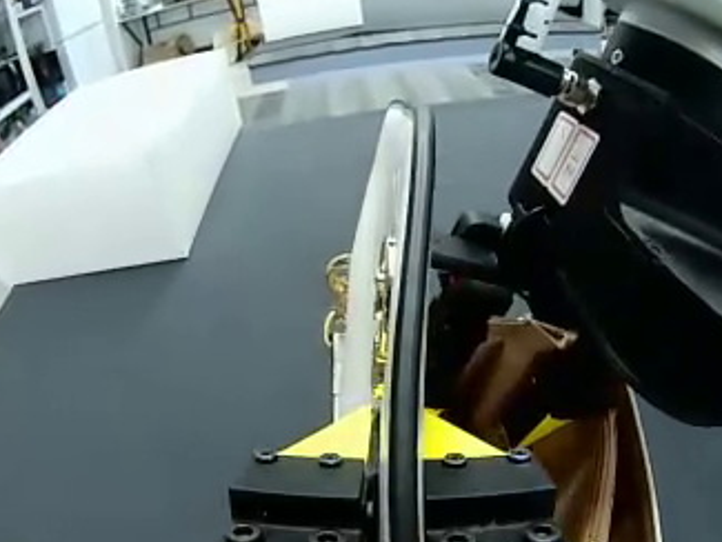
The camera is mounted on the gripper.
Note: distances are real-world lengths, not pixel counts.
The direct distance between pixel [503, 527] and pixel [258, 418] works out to 294mm.
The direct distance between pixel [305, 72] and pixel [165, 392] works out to 994mm.
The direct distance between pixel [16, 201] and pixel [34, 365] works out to 195mm.
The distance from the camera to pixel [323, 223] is 526mm.
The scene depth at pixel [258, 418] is 340mm.
